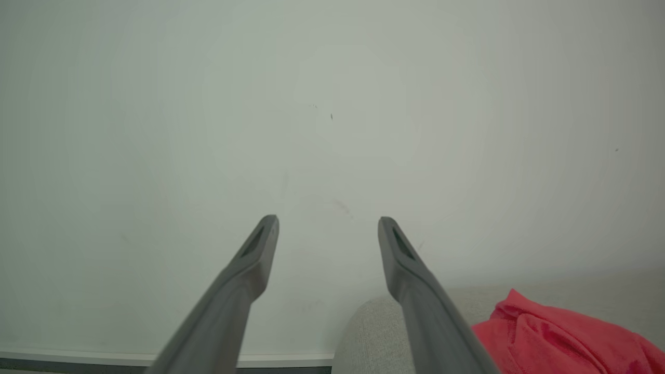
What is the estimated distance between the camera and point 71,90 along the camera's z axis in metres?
0.412

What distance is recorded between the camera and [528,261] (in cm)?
52.0

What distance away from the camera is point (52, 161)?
44.5 cm

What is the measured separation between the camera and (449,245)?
51.0cm

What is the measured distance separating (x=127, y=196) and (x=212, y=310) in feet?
1.744

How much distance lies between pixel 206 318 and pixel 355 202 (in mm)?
427

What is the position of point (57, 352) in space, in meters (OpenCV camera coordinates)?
(-0.643, 0.347, 0.570)

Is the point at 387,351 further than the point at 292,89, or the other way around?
the point at 292,89

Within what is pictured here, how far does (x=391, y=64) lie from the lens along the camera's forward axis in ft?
1.342

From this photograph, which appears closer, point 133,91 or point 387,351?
point 387,351

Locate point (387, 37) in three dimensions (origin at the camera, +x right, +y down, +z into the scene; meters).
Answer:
(0.096, -0.272, 0.398)

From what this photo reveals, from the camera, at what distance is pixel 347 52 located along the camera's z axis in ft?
1.326

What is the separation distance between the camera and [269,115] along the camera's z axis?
431 millimetres

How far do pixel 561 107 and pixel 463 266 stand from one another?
0.343 meters

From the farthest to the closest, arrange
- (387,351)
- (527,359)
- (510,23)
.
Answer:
(510,23), (387,351), (527,359)

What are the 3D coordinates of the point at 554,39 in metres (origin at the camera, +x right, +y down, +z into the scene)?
(0.378, -0.279, 0.392)

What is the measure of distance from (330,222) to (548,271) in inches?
19.34

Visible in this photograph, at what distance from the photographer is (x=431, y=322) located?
65mm

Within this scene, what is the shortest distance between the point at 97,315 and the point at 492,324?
748 mm

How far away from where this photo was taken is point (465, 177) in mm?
467

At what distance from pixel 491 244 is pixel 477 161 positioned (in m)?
0.179

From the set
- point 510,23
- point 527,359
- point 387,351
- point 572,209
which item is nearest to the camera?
point 527,359
